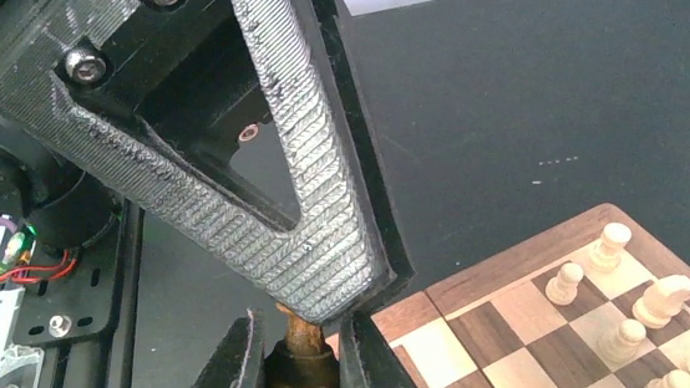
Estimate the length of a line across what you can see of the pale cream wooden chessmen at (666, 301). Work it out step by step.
Actual size ≈ 1.9 cm
Endpoints: (651, 286), (677, 312)
Size in the image = sqrt((677 - 651)^2 + (312 - 286)^2) = 37 px
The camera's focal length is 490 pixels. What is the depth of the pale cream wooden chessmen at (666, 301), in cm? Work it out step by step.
Distance from the camera = focal length * actual size / size in the image = 490 * 1.9 / 37 = 25.2 cm
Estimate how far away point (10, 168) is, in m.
0.286
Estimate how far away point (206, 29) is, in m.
0.096
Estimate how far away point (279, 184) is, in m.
0.406
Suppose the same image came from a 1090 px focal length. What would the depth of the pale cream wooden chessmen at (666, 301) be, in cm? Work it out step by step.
Distance from the camera = focal length * actual size / size in the image = 1090 * 1.9 / 37 = 56.0 cm
